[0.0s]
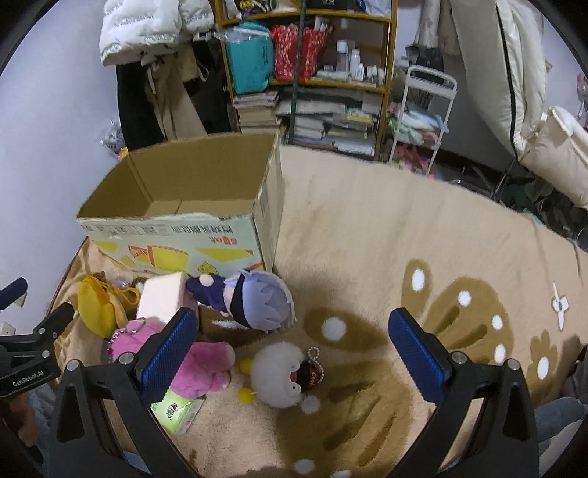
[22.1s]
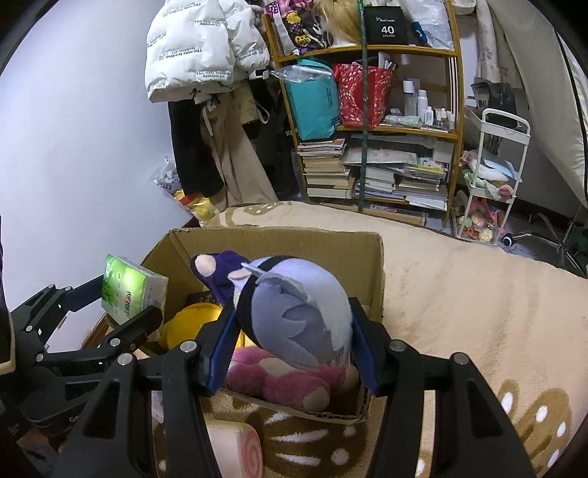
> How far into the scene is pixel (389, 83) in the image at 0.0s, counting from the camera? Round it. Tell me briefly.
Roughly 67 centimeters.
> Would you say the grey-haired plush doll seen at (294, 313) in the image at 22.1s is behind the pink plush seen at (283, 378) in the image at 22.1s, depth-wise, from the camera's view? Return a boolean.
false
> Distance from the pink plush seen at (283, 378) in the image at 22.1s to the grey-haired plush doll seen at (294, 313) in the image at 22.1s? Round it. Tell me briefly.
I get 9 centimeters.
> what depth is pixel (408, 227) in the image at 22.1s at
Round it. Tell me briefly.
That's 34 centimeters.
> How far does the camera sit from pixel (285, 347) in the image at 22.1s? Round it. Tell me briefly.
Close to 9 centimeters.
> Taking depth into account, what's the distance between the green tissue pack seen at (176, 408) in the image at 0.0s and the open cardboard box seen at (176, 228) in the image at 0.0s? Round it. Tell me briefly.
~17 centimeters
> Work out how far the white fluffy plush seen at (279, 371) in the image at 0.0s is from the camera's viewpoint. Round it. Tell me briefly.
Approximately 17 centimeters.
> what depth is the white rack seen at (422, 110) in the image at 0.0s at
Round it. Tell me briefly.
72 centimeters or so.
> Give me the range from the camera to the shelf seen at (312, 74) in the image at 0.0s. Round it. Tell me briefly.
Estimated at 74 centimeters.
